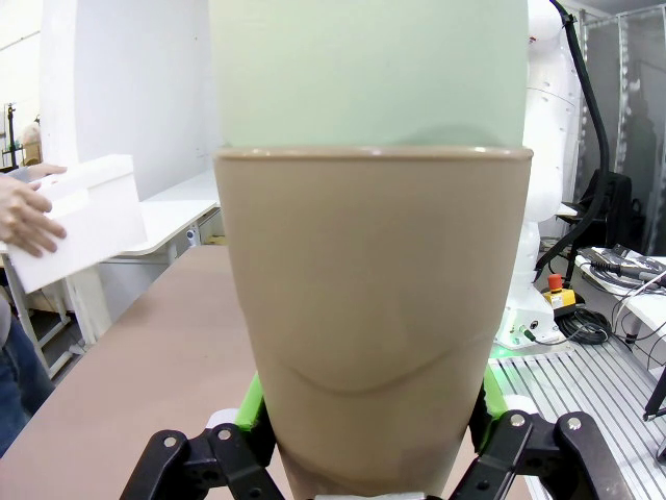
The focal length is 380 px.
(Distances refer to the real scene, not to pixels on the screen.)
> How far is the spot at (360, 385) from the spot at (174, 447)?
About 2.1in
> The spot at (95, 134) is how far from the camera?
About 66.1in
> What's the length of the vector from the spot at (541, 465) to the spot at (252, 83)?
About 4.7in
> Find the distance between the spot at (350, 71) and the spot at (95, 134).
About 85.1in
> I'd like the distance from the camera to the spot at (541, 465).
About 3.2in
